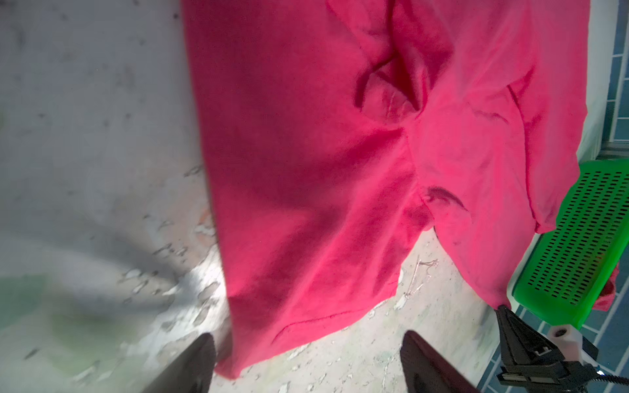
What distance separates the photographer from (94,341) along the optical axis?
8.9 cm

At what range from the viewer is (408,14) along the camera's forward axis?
0.354 feet

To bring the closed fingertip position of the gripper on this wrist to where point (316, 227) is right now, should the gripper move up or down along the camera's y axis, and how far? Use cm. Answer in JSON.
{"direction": "up", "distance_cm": 4.3}

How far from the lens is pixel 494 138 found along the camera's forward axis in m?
0.211

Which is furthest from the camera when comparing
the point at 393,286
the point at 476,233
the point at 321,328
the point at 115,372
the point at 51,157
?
the point at 476,233

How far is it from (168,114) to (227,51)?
1.25 inches

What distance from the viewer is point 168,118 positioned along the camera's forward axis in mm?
82

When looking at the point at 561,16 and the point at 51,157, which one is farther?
the point at 561,16

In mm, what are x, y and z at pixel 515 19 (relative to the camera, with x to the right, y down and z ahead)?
(134, -116, 141)

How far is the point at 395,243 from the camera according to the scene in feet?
0.551

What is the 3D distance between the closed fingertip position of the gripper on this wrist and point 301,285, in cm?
3.7

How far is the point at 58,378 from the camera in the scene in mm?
85

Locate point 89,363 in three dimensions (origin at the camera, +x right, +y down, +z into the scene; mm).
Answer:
(-89, 57, 90)

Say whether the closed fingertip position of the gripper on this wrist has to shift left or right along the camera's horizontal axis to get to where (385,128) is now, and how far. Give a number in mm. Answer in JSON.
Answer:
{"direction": "right", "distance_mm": 47}

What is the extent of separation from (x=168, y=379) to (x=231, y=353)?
0.064 meters

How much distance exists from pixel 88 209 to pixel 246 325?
84 mm

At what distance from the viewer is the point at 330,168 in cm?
12.0

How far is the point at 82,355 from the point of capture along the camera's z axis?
0.088m

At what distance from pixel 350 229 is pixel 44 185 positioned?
137 mm

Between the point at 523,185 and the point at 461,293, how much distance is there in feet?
0.525

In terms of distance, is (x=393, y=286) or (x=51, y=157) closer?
(x=51, y=157)

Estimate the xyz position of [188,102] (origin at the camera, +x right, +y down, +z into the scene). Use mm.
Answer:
(-45, -40, 84)

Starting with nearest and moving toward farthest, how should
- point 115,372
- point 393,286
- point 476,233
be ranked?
point 115,372
point 393,286
point 476,233

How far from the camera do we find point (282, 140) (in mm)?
105

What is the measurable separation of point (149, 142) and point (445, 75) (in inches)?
5.60

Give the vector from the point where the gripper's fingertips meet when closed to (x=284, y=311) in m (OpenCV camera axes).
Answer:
(-0.012, 0.002, 0.033)

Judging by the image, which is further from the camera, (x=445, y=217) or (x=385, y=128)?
(x=445, y=217)
